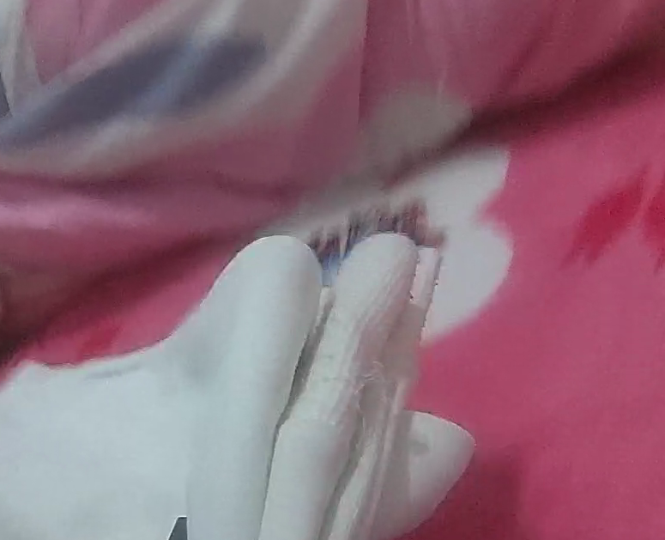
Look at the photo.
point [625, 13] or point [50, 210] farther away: Point [50, 210].
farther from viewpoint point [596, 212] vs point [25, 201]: Point [25, 201].
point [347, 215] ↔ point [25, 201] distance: 0.270 meters.
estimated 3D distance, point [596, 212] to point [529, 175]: 0.067 meters.
